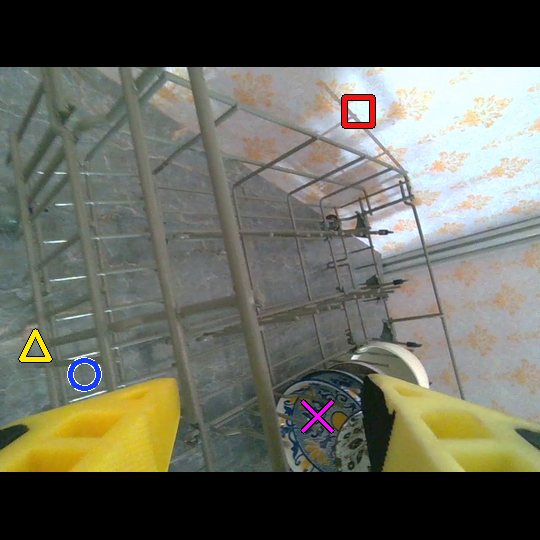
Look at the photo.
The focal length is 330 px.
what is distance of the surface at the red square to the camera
40.7 cm
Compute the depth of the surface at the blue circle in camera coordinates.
27.4 cm
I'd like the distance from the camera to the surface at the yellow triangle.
25.5 cm
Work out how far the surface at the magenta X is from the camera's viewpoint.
38.2 cm
